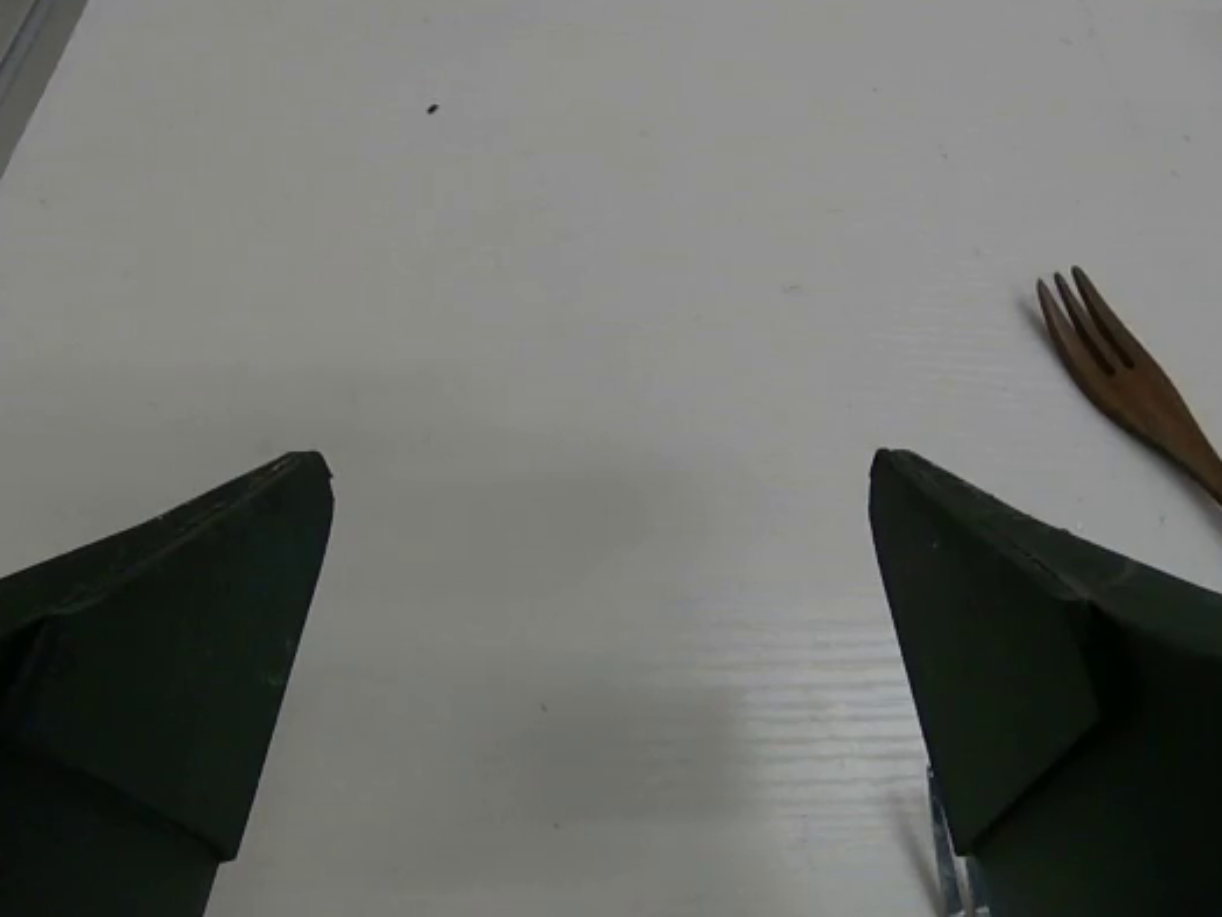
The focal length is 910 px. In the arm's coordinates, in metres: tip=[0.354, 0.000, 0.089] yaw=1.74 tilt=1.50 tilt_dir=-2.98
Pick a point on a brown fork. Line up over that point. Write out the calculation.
Brown fork: pixel (1104, 359)
Going straight down, the gripper lands at: (593, 634)
Gap right in the image ≈ 0.145 m
Gap up in the image ≈ 0.079 m
Image right, in the arm's axes = (cos(yaw), sin(yaw)) = (cos(1.74), sin(1.74)) = (-0.168, 0.986)
Image up, in the arm's axes = (-sin(yaw), cos(yaw)) = (-0.986, -0.168)
Move = gap right × image right + gap up × image up = 0.145 × (-0.168, 0.986) + 0.079 × (-0.986, -0.168) = (-0.102, 0.130) m
Target = tip + move = (0.354, 0.000) + (-0.102, 0.130) = (0.252, 0.130) m
Distance to move = √((-0.102)² + 0.130²) = 0.165 m
Lined up already (within 0.02 m)? 0.165 ≥ 0.02, so no
